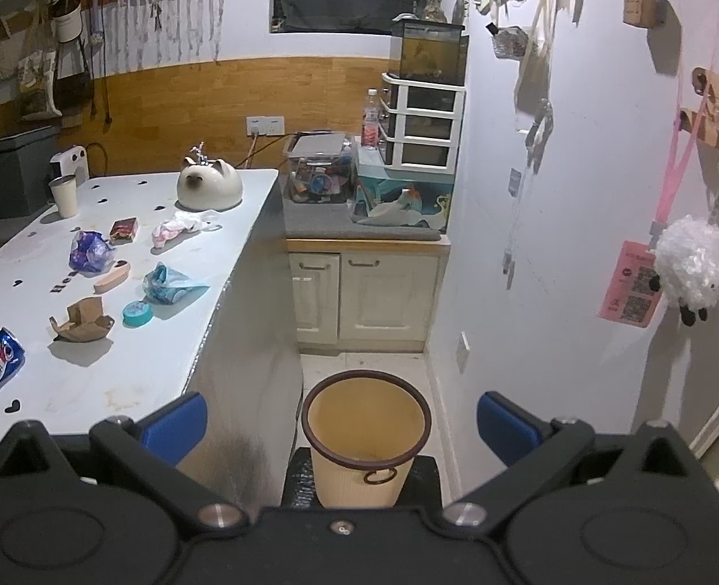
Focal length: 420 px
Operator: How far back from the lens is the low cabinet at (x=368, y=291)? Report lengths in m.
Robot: The picture puts the low cabinet at (x=368, y=291) at a depth of 1.509 metres.
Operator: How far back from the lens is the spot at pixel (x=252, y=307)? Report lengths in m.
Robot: The picture puts the spot at pixel (x=252, y=307) at a depth of 0.850 metres.
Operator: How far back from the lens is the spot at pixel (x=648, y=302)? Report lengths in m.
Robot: The picture puts the spot at pixel (x=648, y=302) at a depth of 0.396 metres.
